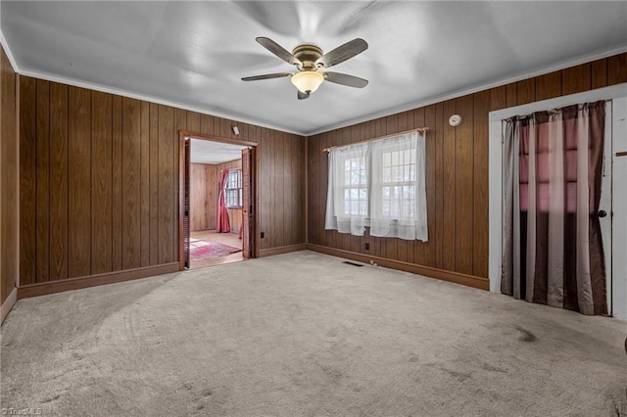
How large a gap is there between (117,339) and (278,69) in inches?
113

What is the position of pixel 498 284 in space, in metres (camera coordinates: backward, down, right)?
(-3.24, 0.89, 2.16)

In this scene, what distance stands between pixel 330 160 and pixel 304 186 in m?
0.95

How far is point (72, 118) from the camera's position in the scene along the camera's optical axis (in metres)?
3.30

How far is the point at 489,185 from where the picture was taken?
3.32 m

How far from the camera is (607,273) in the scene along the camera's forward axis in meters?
2.58

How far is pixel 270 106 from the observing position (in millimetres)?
4191

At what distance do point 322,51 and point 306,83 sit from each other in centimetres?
34

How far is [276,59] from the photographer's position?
2.75 meters

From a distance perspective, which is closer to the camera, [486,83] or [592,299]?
[592,299]

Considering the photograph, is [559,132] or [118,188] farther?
[118,188]

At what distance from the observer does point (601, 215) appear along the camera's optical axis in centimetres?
260

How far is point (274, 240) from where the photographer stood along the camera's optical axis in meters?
5.44

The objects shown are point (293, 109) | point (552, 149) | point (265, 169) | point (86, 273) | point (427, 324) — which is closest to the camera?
point (427, 324)

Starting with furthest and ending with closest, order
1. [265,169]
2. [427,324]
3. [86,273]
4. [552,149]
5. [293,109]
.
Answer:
1. [265,169]
2. [293,109]
3. [86,273]
4. [552,149]
5. [427,324]

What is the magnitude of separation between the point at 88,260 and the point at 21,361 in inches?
73.6

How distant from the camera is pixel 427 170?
3934 mm

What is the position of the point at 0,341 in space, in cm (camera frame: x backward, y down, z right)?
(-205, 98, -232)

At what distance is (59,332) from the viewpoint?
222cm

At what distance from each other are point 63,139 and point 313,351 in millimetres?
3674

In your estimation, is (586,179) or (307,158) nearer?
(586,179)

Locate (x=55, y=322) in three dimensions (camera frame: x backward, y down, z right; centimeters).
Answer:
(-240, 99, -223)

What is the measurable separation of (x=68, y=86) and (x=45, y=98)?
0.88 feet
